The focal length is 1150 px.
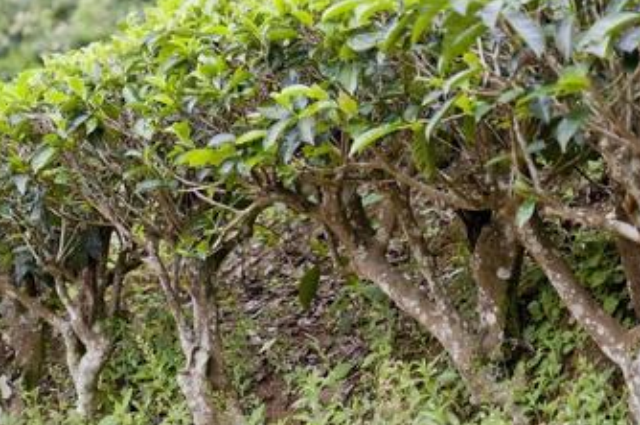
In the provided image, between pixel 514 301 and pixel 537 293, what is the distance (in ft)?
0.54

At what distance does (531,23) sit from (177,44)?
1.39 meters

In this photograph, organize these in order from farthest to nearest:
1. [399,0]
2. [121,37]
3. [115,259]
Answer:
[115,259]
[121,37]
[399,0]

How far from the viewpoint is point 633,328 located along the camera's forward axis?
3.20 m

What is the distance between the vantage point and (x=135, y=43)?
3792 millimetres

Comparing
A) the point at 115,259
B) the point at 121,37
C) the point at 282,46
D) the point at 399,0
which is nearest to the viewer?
the point at 399,0

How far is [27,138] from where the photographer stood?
13.5 feet

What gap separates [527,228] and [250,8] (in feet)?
3.36

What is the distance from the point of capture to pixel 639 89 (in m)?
2.67

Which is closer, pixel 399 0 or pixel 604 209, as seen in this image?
pixel 399 0

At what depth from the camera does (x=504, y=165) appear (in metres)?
3.27

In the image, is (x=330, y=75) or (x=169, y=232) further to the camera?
(x=169, y=232)

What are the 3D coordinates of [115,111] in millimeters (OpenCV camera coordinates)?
(-679, -334, 3773)

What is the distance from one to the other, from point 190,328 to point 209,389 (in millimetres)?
254

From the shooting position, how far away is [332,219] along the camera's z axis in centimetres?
373

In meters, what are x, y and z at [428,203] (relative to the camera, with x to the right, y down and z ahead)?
(0.43, -0.04, 4.57)

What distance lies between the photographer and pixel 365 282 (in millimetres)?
4349

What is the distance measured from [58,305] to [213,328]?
3.58ft

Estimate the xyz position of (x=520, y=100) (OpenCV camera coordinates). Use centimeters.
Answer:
(45, -25, 259)

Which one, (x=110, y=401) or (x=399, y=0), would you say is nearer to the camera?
(x=399, y=0)

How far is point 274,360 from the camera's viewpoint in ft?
14.3

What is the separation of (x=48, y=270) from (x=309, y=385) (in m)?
1.30

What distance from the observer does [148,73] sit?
3.74 meters
